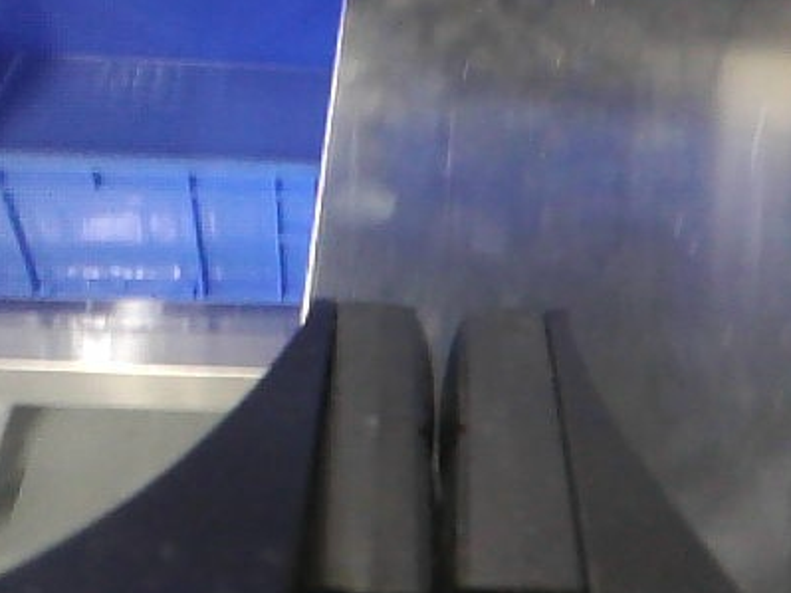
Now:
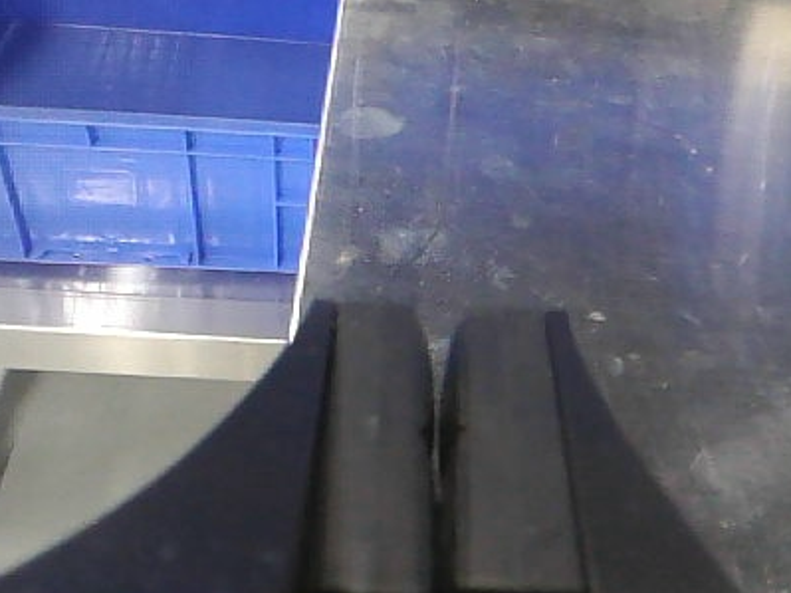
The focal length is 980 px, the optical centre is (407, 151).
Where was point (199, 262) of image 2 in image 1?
[204, 296]
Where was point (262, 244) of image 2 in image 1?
[266, 277]
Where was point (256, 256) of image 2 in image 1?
[260, 289]
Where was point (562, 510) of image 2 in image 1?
on the gripper
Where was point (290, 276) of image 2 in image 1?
[293, 309]
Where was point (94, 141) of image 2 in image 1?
[99, 182]
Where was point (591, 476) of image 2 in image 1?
on the gripper
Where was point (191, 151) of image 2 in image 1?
[194, 189]
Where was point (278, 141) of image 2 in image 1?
[279, 181]
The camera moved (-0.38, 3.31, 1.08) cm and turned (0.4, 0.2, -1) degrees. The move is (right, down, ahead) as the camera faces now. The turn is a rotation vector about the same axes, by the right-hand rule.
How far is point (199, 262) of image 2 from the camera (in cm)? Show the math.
Match in image 1: (204, 296)
Lens distortion: small
With the camera's turn undone = (204, 296) rotated by (-0.4, -0.2, 1) degrees = (198, 300)
Shift in y = 300 - 262 = 38 px
Pixels from centre = 300 - 151 = 149 px
Depth = (focal length * move down - pixels from centre * move ahead) / shift = (980 * 3.31 - 149 * 1.08) / 38 = (3243.8 - 160.92) / 38 = 3082.88 / 38 = 81.1 cm
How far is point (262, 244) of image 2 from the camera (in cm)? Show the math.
Match in image 1: (266, 277)
Lens distortion: small
With the camera's turn undone = (266, 277) rotated by (-0.4, -0.2, 1) degrees = (260, 282)
Shift in y = 282 - 244 = 38 px
Pixels from centre = 282 - 151 = 131 px
Depth = (focal length * move down - pixels from centre * move ahead) / shift = (980 * 3.31 - 131 * 1.08) / 38 = (3243.8 - 141.48) / 38 = 3102.32 / 38 = 81.6 cm
